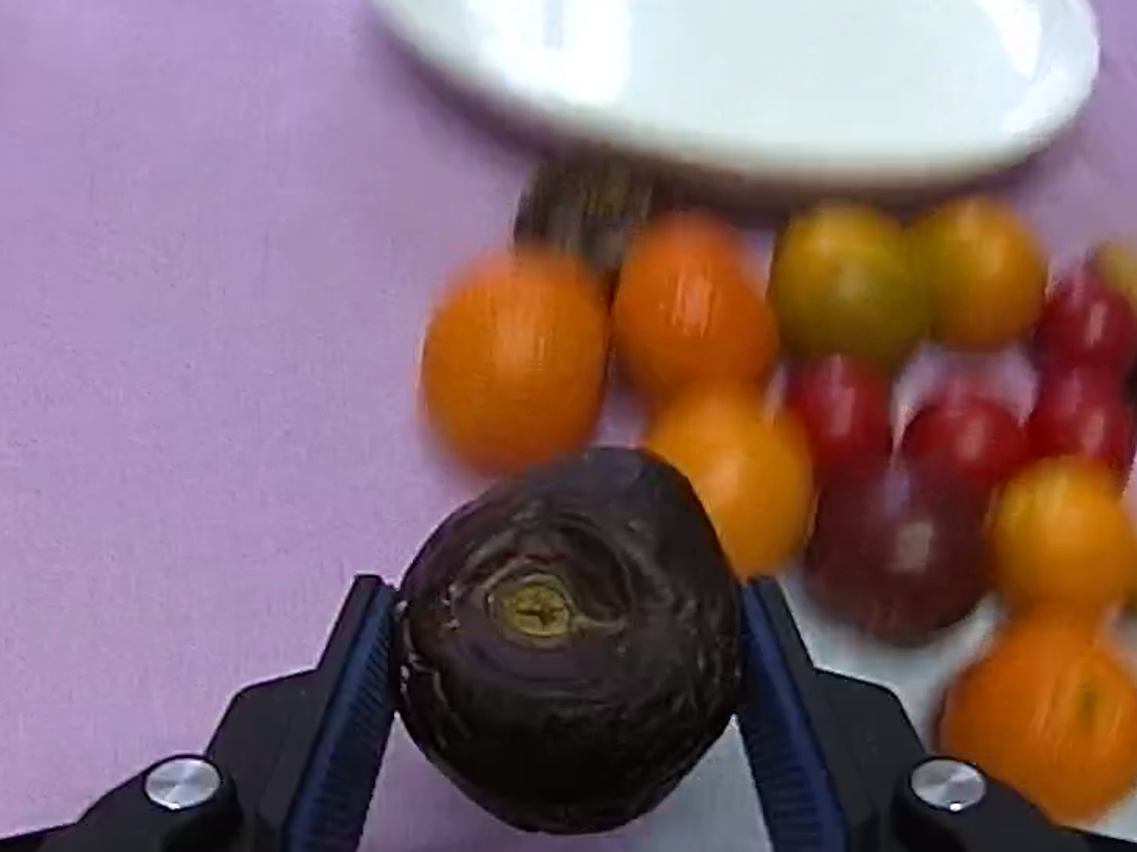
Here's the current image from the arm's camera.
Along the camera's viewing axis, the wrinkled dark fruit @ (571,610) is 0.11m out.
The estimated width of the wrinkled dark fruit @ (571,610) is 0.04m.
